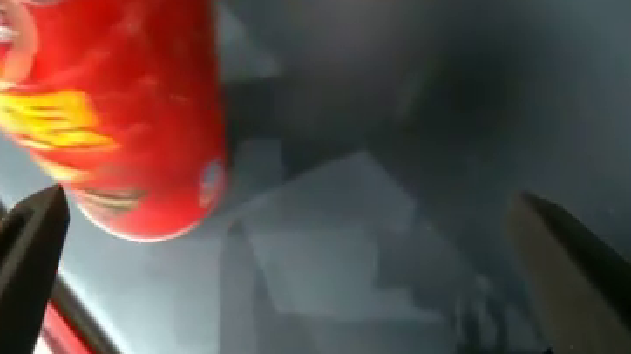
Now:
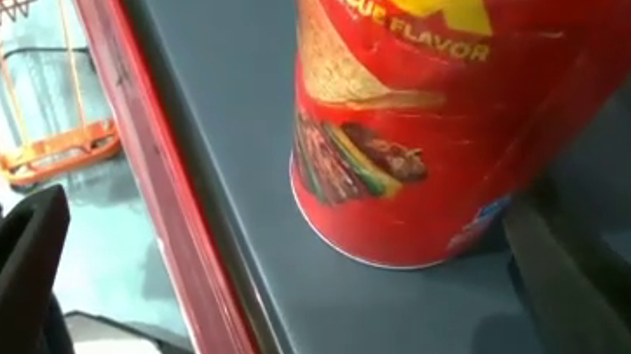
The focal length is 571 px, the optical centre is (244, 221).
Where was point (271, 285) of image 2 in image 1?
hidden
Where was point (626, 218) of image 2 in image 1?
[285, 128]
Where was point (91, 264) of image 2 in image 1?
out of view
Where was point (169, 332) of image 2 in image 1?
hidden
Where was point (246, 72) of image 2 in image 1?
out of view
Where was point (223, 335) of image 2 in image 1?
hidden
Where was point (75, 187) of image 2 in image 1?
out of view
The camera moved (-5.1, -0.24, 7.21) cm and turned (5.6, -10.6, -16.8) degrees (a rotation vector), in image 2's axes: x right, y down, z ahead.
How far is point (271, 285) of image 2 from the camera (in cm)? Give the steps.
In image 1: hidden, so can't triangulate
Estimated depth ≈ 18.5 cm
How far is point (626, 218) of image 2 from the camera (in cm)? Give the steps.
In image 1: (285, 128)
Lens distortion: too large to triangulate
Estimated depth ≈ 18.3 cm
